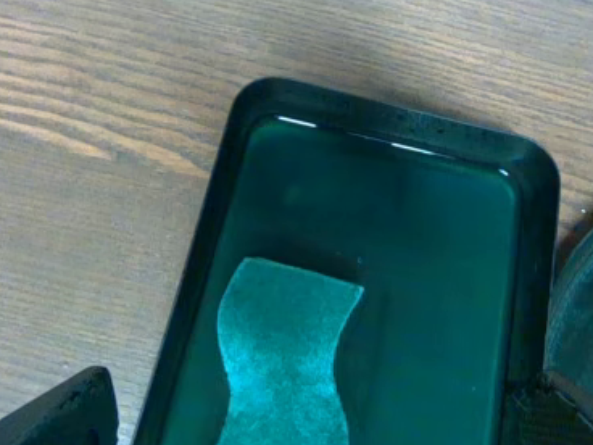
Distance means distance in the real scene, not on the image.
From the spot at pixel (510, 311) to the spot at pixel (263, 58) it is 22.1cm.
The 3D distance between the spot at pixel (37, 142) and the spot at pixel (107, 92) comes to 5.1cm.
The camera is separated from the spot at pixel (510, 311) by 30.0cm.
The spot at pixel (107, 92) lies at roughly 33.1cm from the camera.
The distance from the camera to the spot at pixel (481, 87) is 34.8cm.
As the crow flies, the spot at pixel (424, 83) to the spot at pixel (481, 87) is 3.9cm.
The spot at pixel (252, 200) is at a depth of 31.3cm.
